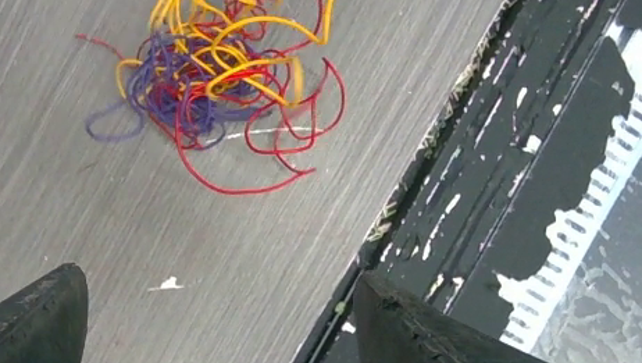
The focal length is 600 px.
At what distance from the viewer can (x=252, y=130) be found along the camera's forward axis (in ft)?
1.308

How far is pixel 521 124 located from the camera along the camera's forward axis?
17.29 inches

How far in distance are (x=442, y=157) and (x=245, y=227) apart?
5.63 inches

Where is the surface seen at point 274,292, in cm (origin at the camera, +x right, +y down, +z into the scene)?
(-3.2, 7.5, 40.6)

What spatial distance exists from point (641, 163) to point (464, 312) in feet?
0.531

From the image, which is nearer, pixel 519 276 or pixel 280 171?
pixel 280 171

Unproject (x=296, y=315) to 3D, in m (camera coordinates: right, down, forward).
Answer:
(-0.018, 0.091, 0.409)

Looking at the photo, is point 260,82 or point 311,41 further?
point 311,41

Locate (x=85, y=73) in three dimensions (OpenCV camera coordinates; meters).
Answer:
(-0.153, -0.071, 0.374)

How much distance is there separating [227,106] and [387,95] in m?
0.109

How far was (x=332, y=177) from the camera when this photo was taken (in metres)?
0.412

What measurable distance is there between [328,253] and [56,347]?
306 mm

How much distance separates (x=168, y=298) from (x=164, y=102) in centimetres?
13.0

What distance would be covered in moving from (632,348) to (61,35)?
1.476 feet

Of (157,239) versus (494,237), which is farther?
(494,237)

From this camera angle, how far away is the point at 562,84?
1.458ft

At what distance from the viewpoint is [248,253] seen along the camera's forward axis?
40.1cm

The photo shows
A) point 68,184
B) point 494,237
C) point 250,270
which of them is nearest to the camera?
point 68,184

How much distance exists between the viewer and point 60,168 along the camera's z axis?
0.372m

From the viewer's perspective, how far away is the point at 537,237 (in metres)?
0.441

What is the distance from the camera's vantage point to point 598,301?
0.452 metres

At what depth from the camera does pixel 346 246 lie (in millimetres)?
416

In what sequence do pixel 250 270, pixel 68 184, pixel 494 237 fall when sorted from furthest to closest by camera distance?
pixel 494 237
pixel 250 270
pixel 68 184
